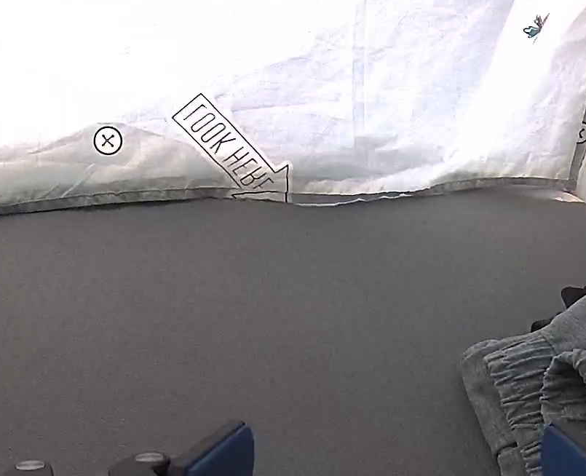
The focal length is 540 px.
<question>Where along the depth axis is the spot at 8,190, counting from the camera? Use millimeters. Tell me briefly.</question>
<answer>Along the camera's viewing axis, the spot at 8,190 is 489 mm out.</answer>
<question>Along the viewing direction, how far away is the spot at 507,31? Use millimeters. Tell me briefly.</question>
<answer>The z-distance from the camera to the spot at 507,31 is 439 mm.</answer>
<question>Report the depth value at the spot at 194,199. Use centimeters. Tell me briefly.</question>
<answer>The camera sees the spot at 194,199 at a depth of 51.7 cm.</answer>
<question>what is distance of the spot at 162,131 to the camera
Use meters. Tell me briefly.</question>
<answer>The z-distance from the camera to the spot at 162,131 is 0.505 m.</answer>
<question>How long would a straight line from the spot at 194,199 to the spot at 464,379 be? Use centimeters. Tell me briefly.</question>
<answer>The distance of the spot at 194,199 from the spot at 464,379 is about 30.1 cm.</answer>
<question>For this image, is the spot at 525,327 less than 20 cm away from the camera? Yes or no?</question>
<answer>No</answer>
